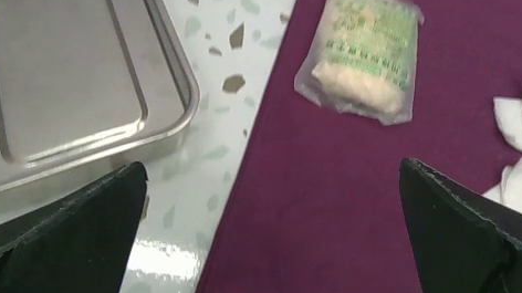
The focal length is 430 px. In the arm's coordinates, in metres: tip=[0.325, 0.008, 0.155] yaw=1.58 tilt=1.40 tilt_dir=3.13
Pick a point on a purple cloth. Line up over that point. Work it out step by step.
Purple cloth: at (310, 274)
Where the gripper would land: (250, 252)
Gap right in the picture ≈ 0.037 m
Gap up in the picture ≈ -0.012 m
Picture right, in the arm's axes = (cos(yaw), sin(yaw)) = (cos(1.58), sin(1.58)) = (-0.009, 1.000)
Picture up, in the arm's axes = (-sin(yaw), cos(yaw)) = (-1.000, -0.009)
Move = gap right * picture right + gap up * picture up = 0.037 * (-0.009, 1.000) + (-0.012) * (-1.000, -0.009) = (0.012, 0.037) m
Goal = tip + move = (0.325, 0.008) + (0.012, 0.037) = (0.337, 0.045) m
Length of the move = sqrt(0.012^2 + 0.037^2) = 0.039 m
Lined up before the move (within 0.02 m)? 0.039 >= 0.02, so no
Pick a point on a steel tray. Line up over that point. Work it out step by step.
Steel tray: at (64, 80)
Where the gripper would land: (250, 252)
Gap right in the picture ≈ -0.140 m
Gap up in the picture ≈ 0.114 m
Picture right, in the arm's axes = (cos(yaw), sin(yaw)) = (cos(1.58), sin(1.58)) = (-0.009, 1.000)
Picture up, in the arm's axes = (-sin(yaw), cos(yaw)) = (-1.000, -0.009)
Move = gap right * picture right + gap up * picture up = -0.140 * (-0.009, 1.000) + 0.114 * (-1.000, -0.009) = (-0.113, -0.141) m
Goal = tip + move = (0.325, 0.008) + (-0.113, -0.141) = (0.212, -0.133) m
Length of the move = sqrt((-0.113)^2 + (-0.141)^2) = 0.181 m
Lined up before the move (within 0.02 m)? 0.181 >= 0.02, so no
